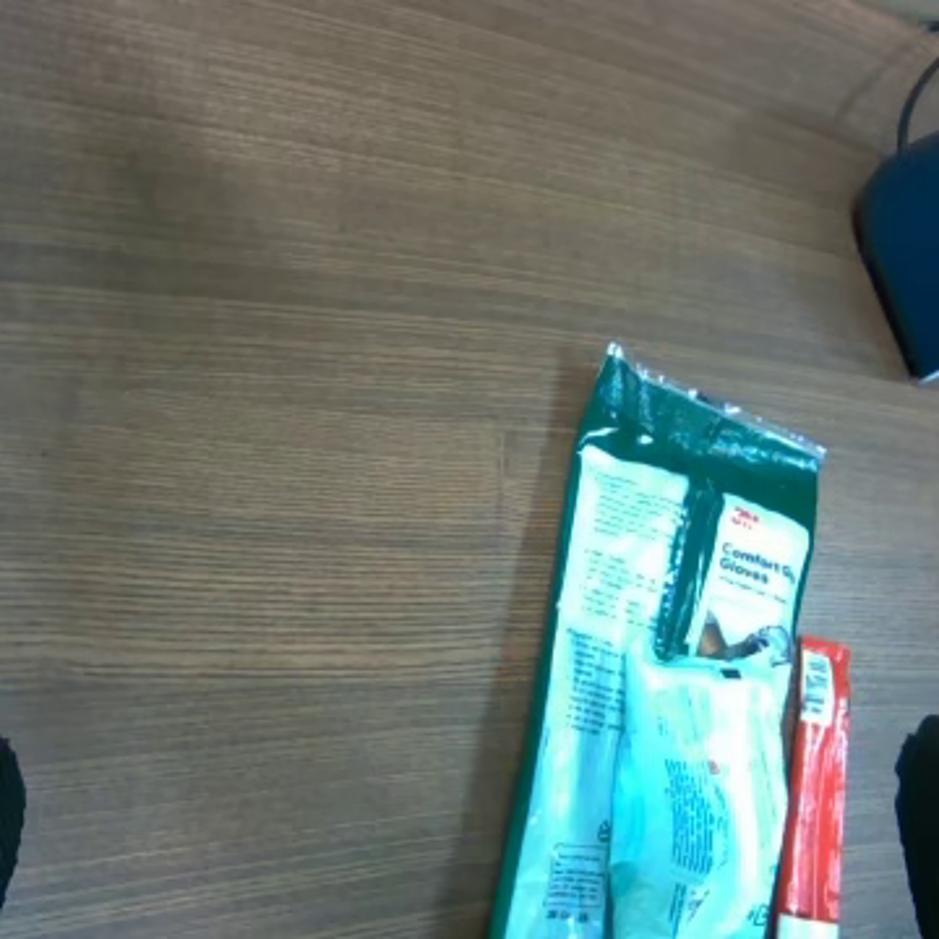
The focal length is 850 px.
Prompt: Which half of a non-mirrored copy of this photo contains the barcode, left or right?
Response: Right.

Prompt: When a scanner sweeps this picture from top to bottom, does it reach the barcode later than the green packet at pixel x=695, y=478?
Response: Yes.

